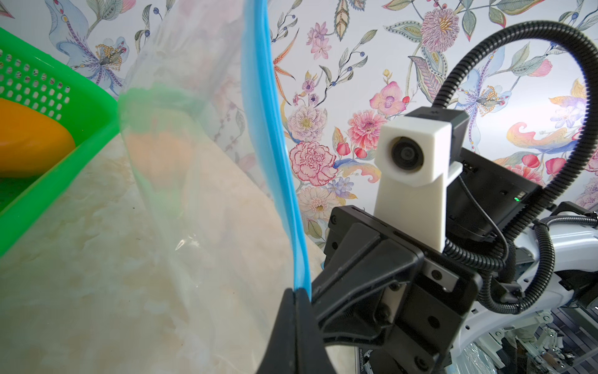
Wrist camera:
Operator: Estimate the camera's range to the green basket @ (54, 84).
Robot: ~26.2 centimeters
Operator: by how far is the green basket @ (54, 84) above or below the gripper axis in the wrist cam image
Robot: 7.2 centimeters up
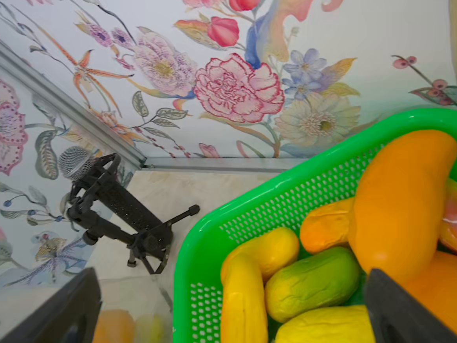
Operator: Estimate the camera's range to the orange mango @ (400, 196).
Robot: ~23.8 centimeters
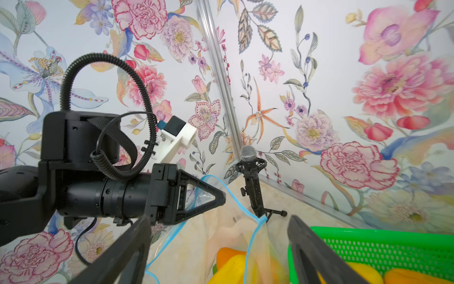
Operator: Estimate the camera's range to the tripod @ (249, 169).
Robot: ~46.1 centimeters
